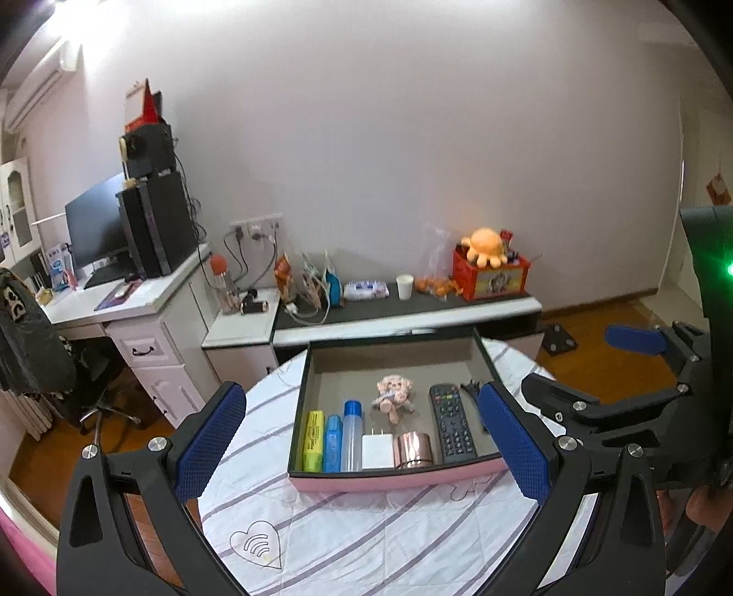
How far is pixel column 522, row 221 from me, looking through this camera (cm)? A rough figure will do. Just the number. 126
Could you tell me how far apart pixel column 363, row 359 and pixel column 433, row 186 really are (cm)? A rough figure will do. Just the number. 96
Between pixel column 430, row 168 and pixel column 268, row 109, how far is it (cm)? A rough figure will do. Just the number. 74
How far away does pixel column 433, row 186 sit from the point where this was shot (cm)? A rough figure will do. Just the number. 115
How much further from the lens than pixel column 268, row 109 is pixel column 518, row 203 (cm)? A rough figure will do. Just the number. 29
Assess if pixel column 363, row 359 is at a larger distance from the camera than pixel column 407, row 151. No.
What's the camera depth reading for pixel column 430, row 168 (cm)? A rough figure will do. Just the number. 111
